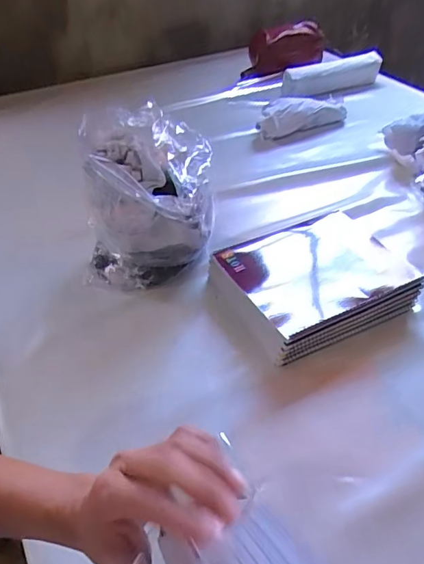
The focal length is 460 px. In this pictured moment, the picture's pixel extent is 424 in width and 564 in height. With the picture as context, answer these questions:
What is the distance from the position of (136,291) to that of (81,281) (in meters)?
0.103

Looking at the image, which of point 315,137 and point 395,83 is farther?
point 395,83

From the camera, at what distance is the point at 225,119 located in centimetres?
122.4

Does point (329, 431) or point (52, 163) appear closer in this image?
point (329, 431)

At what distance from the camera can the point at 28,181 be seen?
1.101 meters

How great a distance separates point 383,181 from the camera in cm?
95.2

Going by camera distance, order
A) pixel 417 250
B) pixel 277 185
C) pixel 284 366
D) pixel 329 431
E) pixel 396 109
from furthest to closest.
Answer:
1. pixel 396 109
2. pixel 277 185
3. pixel 417 250
4. pixel 284 366
5. pixel 329 431

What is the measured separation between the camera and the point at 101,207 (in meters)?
0.619

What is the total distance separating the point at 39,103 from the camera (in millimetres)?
1149

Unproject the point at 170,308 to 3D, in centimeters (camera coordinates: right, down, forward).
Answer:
(-6.2, 4.0, 69.0)

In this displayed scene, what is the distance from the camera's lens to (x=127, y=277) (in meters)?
0.714

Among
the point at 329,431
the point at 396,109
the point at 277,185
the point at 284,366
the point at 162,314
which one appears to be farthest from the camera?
the point at 396,109

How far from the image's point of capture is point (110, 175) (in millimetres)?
568

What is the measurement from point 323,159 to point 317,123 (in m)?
0.133

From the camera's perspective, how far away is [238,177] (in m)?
0.959

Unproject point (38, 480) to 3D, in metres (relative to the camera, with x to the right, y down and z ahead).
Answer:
(-0.119, 0.137, 0.309)

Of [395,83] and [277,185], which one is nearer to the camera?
[277,185]

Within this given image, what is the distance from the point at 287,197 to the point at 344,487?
56.8 centimetres

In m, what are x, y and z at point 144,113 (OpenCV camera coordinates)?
(-0.093, -0.234, 0.647)

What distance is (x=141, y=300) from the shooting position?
729 mm

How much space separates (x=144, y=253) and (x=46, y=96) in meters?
0.751

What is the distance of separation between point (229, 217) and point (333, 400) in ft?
1.264

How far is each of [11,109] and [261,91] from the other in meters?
0.655
